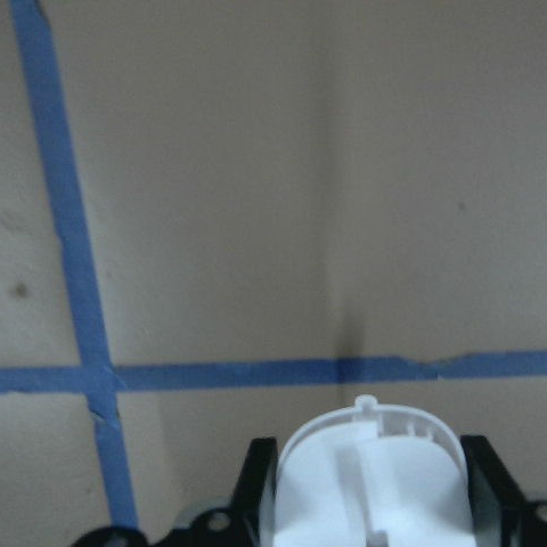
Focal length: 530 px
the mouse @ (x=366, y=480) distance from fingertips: 0.02 m
